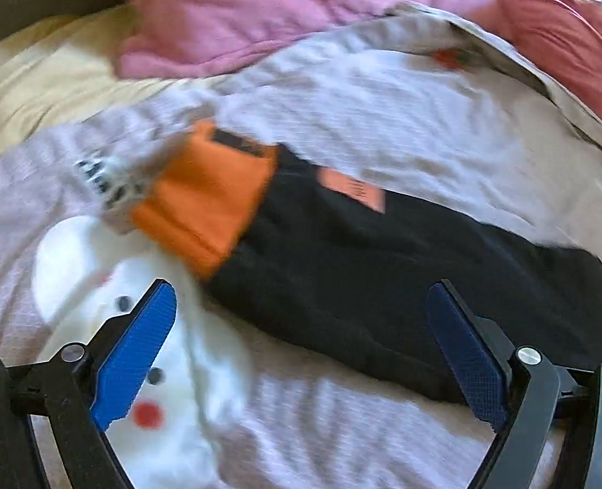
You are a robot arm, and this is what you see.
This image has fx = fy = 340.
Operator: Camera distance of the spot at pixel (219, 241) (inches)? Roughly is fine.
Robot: Close to 6 inches.
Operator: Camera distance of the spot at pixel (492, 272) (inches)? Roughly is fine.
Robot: Close to 8 inches.
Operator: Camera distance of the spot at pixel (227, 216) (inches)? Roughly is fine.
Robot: Close to 6 inches.
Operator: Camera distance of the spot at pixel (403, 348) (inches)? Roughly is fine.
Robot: Close to 6 inches.
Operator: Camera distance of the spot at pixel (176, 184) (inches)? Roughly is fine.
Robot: Close to 6 inches.
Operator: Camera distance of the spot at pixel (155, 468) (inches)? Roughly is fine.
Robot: Close to 4 inches.
